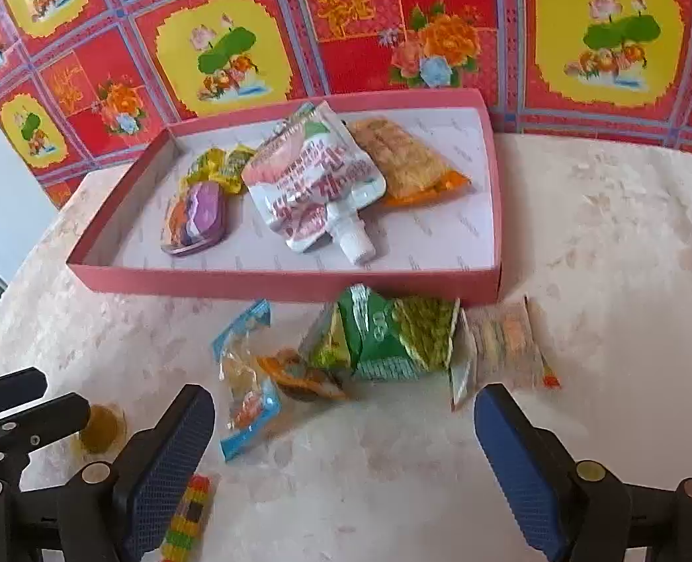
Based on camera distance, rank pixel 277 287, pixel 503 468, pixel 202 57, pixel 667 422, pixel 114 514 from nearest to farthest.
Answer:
pixel 114 514 → pixel 503 468 → pixel 667 422 → pixel 277 287 → pixel 202 57

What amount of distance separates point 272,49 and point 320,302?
200mm

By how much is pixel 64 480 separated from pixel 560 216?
13.00 inches

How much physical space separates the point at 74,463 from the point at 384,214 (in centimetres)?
24.0

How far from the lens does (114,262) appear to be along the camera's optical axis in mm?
276

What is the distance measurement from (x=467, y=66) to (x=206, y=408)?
0.269 metres

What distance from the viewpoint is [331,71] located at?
277mm

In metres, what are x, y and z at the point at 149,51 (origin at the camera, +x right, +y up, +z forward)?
(-0.167, 0.195, 0.276)

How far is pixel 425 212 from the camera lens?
0.237 meters

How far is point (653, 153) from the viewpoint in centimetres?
23.4

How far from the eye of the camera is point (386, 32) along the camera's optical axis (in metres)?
0.243

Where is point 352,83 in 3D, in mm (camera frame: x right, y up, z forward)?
(5, 150, 283)

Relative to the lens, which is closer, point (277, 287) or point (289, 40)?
point (277, 287)

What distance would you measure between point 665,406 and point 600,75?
224 mm

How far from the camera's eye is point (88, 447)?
0.173 metres

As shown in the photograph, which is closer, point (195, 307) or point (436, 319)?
point (436, 319)

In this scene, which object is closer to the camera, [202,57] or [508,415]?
[508,415]

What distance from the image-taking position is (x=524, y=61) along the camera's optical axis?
0.234m

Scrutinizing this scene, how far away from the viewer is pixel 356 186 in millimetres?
223

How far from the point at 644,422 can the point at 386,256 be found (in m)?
0.158

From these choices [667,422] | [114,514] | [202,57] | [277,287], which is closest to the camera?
[114,514]

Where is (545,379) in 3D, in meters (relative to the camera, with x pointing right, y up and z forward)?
(0.082, -0.041, 0.151)

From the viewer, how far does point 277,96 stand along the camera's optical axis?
0.994 ft
